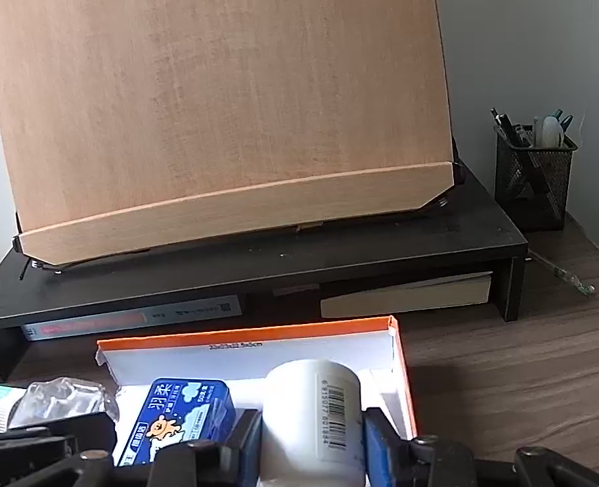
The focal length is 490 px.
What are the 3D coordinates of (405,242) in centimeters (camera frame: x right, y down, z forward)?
(7.9, -0.1, 36.1)

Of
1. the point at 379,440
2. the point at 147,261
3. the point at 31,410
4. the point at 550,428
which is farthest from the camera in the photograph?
the point at 147,261

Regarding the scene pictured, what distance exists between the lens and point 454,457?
83mm

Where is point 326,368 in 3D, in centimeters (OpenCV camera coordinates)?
(0.7, 3.5, 13.4)

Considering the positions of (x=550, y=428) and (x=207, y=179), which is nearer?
(x=550, y=428)

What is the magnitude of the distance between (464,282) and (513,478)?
0.321m

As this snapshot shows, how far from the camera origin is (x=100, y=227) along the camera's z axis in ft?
1.272

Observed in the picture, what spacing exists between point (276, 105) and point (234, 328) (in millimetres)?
191

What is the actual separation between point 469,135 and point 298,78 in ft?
0.797

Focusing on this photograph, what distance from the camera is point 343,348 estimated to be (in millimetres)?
340

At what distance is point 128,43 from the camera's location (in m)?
0.362

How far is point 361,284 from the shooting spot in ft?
1.256

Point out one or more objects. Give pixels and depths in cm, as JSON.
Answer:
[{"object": "desk", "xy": [569, 369], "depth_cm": 32.0}, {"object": "white plastic bottle", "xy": [313, 434], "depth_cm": 11.7}]

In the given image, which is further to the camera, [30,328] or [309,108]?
[30,328]

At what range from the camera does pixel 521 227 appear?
49.2 cm

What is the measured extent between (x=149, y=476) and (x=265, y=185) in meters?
0.317

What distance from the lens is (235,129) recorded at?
1.253ft

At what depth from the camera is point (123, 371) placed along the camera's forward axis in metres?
0.363
